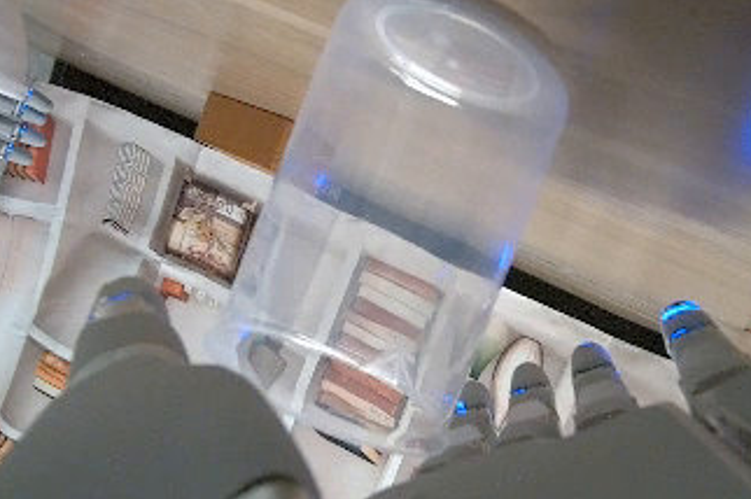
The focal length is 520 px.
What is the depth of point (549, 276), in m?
0.62
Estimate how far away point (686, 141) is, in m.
0.13
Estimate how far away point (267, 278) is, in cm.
13.7
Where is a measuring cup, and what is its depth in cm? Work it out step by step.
Location: (404, 171)
Edge pixels: (278, 173), (507, 266)
Size in the image = √((507 - 278)² + (266 - 173)²) = 247 px
Actual size ≈ 6.8 cm
Depth = focal length × actual size / size in the image = 520 × 6.8 / 247 = 14.3 cm
